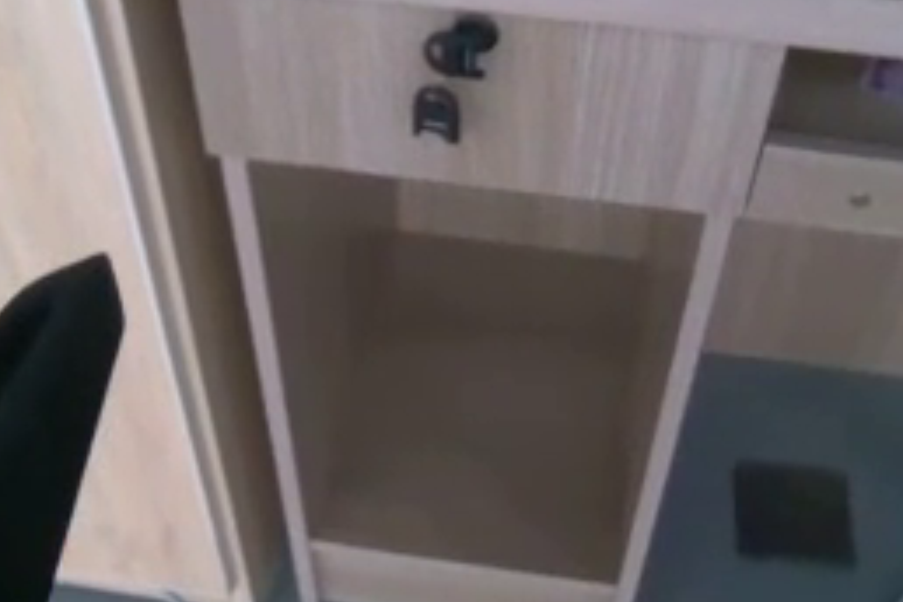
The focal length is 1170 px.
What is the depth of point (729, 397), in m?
1.189
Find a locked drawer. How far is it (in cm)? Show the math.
Position in the image: (351, 85)
Edge pixels: (192, 68), (759, 130)
Span in pixels = √((759 - 192)² + (130 - 68)²) = 570 px
Real span ≈ 28.3 cm
Distance = focal length · real span / span in pixels = 1170 · 28.3 / 570 = 58.1 cm
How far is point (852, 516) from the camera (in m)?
1.109
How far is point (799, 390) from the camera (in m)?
1.198
